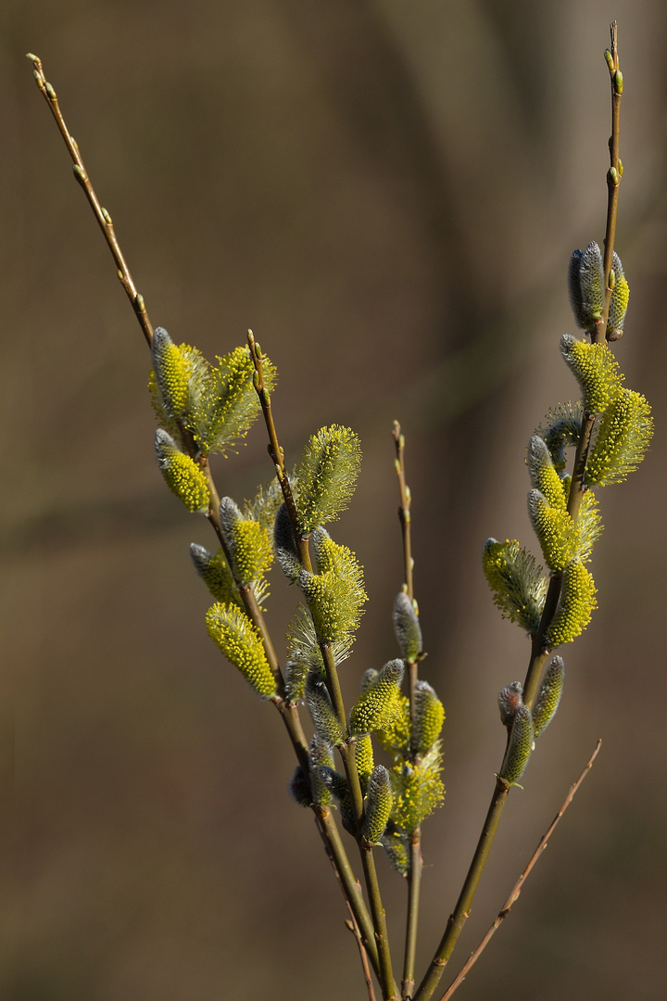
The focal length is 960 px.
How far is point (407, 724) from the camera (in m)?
0.363
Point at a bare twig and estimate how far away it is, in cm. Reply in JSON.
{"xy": [94, 200], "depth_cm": 29.9}
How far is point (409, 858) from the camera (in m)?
0.366
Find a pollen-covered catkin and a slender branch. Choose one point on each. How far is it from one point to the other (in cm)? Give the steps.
Pollen-covered catkin: at (327, 475), depth ≈ 29.8 cm
Slender branch: at (554, 583), depth ≈ 31.8 cm
Offset in the image plane ≈ 8.3 cm
Depth offset = 31.8 − 29.8 = 2.0 cm
Distance = √(offset in the image plane² + depth offset²) = √(8.3² + 2.0²) = 8.5 cm
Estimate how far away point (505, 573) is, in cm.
32.8
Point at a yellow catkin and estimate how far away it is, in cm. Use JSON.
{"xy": [241, 646], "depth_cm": 31.6}
